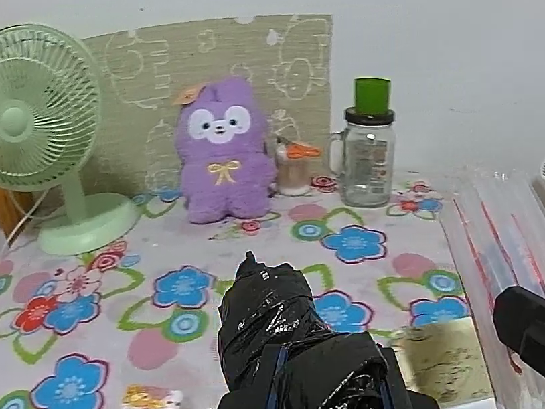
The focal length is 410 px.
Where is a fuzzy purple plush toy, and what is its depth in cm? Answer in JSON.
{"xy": [223, 152], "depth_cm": 55.9}
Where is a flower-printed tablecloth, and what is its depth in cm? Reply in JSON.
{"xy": [73, 318], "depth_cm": 40.0}
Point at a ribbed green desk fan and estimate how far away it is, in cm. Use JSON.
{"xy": [29, 117], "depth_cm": 36.7}
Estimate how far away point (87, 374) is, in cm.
33.3
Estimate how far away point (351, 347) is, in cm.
10.2
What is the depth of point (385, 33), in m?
0.624
